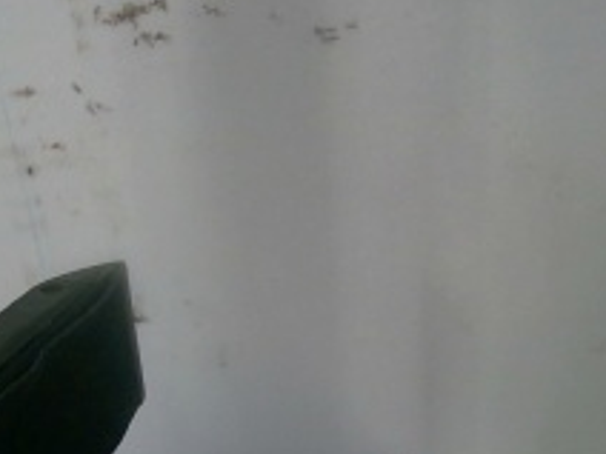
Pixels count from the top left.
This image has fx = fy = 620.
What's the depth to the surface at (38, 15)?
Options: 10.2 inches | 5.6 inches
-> 10.2 inches
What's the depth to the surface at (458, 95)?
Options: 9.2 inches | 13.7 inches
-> 9.2 inches
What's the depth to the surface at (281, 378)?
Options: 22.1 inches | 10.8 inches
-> 10.8 inches
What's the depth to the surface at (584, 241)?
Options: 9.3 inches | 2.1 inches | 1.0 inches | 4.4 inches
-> 9.3 inches
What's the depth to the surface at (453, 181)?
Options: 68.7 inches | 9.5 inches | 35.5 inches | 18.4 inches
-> 9.5 inches
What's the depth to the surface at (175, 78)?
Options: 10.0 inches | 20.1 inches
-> 10.0 inches
